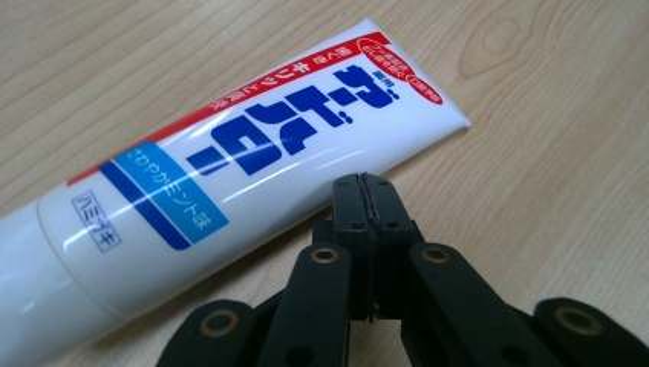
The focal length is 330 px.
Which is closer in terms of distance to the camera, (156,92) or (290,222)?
(290,222)

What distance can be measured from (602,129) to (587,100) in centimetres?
1.4

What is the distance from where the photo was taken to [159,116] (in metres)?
0.127

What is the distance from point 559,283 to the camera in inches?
4.46

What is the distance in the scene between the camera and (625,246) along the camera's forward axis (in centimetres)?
11.9

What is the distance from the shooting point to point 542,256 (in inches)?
4.57

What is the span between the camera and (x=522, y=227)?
0.119 m

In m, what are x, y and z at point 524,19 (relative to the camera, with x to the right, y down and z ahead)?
(0.094, -0.077, 0.154)

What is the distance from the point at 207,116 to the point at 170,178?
0.023m

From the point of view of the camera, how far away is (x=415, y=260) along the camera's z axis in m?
0.069

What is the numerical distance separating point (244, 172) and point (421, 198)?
0.064 metres

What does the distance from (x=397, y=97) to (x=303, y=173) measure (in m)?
0.047

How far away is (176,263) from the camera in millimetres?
92

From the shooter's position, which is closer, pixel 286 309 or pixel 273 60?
pixel 286 309

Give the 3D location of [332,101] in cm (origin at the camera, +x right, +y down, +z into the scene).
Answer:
(0.3, -2.8, 11.5)

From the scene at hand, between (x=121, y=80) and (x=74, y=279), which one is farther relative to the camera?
(x=121, y=80)

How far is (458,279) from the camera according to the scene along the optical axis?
0.062m

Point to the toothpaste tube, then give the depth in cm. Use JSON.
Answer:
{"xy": [230, 164], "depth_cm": 9.8}
